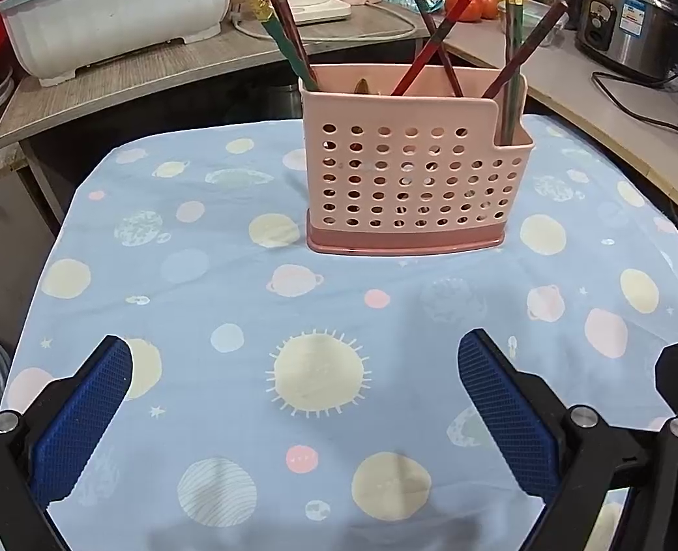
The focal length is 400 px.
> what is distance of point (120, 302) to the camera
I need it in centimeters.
Approx. 30 cm
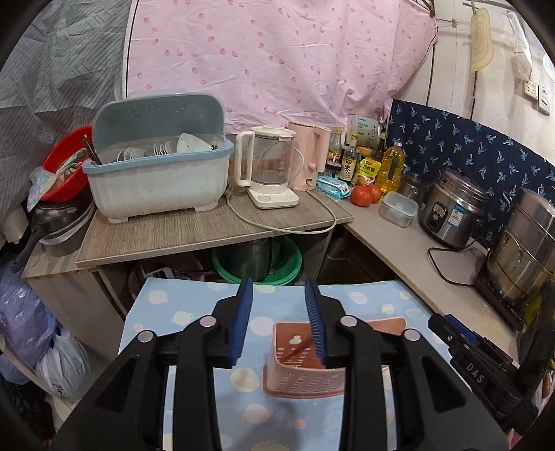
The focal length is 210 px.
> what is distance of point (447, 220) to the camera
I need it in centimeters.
Approx. 59 cm
